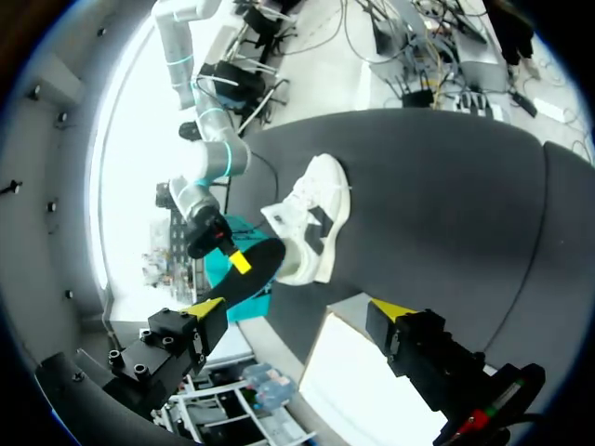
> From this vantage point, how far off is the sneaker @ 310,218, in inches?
Close to 14.9 inches.
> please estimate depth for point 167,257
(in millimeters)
2875 millimeters from the camera.
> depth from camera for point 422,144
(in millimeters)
Its depth is about 261 millimeters.
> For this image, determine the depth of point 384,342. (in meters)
It's 0.080 meters away.
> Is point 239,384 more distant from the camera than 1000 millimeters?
Yes.
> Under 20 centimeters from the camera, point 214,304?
Yes.
